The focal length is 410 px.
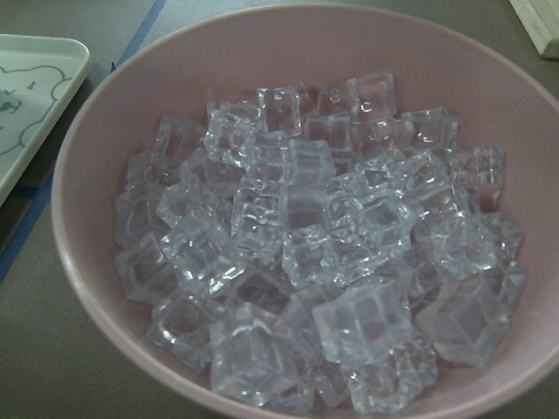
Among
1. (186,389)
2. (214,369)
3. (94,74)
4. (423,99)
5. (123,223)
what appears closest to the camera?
(186,389)

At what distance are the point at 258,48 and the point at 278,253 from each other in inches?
4.56

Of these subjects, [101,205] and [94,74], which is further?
[94,74]

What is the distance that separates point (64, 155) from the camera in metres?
0.15

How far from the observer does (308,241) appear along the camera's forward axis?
0.17m

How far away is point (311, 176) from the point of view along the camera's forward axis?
189mm

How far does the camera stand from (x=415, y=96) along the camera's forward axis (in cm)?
22.5

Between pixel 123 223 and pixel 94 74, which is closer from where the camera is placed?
pixel 123 223

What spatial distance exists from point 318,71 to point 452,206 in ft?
0.35

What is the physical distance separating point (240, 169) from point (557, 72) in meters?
0.31

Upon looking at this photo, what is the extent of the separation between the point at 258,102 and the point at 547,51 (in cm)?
28.7

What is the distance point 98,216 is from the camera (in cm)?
15.8

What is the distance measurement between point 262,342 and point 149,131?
0.12 meters

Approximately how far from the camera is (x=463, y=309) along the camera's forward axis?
0.490ft

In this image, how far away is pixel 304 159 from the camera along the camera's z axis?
19.5 centimetres

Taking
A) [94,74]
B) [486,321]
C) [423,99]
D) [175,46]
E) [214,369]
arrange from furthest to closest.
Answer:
[94,74]
[423,99]
[175,46]
[486,321]
[214,369]

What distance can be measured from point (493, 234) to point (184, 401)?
0.16 m

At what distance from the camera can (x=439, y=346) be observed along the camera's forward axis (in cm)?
14.9

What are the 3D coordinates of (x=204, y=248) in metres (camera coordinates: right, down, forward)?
(-0.030, 0.015, 0.163)

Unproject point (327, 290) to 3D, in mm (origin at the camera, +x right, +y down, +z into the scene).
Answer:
(19, 30, 158)

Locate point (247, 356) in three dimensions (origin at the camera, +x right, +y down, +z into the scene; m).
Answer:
(-0.010, 0.046, 0.130)

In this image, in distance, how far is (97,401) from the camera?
0.620 feet

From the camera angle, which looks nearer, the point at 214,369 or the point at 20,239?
the point at 214,369
